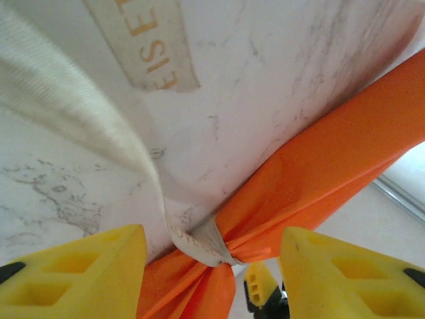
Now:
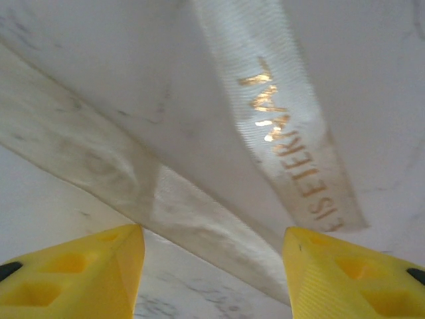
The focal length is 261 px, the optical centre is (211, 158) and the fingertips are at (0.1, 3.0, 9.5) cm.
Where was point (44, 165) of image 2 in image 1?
out of view
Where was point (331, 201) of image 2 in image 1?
[164, 46]
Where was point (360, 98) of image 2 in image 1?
out of view
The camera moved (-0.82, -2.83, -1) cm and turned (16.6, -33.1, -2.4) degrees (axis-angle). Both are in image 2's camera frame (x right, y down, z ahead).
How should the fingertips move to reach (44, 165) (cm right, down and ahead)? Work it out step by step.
Match in image 1: out of view, so can't triangulate
Estimated depth ≈ 7.6 cm
Right of the camera = (x − centre x) × depth ÷ focal length = (44 − 211) × 7.6 ÷ 261 = -4.9 cm
Down from the camera = (y − centre y) × depth ÷ focal length = (165 − 158) × 7.6 ÷ 261 = 0.2 cm
Offset = (right, down, depth) − fingertips = (-4.9, 0.2, 7.6) − (0.1, 3.0, 9.5) = (-5.0, -2.8, -1.9) cm
Between the fingers? no
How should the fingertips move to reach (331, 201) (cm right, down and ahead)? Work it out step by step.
Match in image 1: (164, 46)
Lens distortion: small
Corrected for the turn = (164, 46) rotated by (-16.6, 33.1, 2.4) degrees = (323, 126)
Shift in y = 126 − 201 = -75 px
Pixels from centre = 126 − 158 = -32 px
Depth = (focal length × move down − pixels from centre × move ahead) ÷ shift = (261 × (-2.83) − (-32) × (-1)) ÷ (-75) = (-738.63 − 32) ÷ (-75) = -770.63 ÷ (-75) = 10.3 cm
Right of the camera = (x − centre x) × depth ÷ focal length = (331 − 211) × 10.3 ÷ 261 = 4.7 cm
Down from the camera = (y − centre y) × depth ÷ focal length = (201 − 158) × 10.3 ÷ 261 = 1.7 cm
Offset = (right, down, depth) − fingertips = (4.7, 1.7, 10.3) − (0.1, 3.0, 9.5) = (4.6, -1.3, 0.8) cm
Between the fingers? maybe
